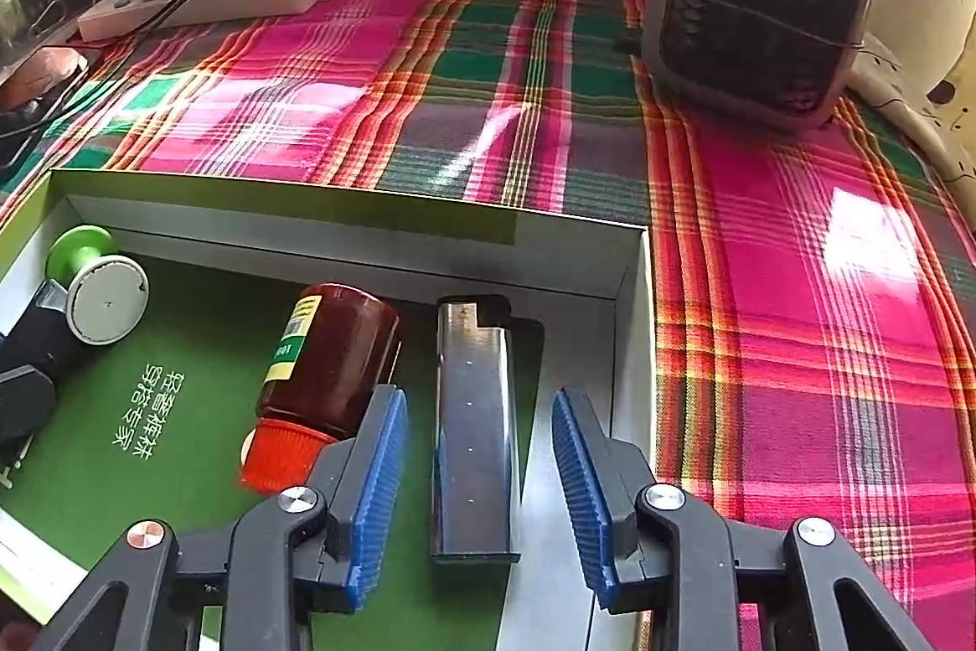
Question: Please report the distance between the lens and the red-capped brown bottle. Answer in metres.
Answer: Maybe 0.119 m.

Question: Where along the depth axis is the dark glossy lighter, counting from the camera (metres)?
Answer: It's 0.132 m away.

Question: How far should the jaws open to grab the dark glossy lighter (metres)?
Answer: 0.020 m or so.

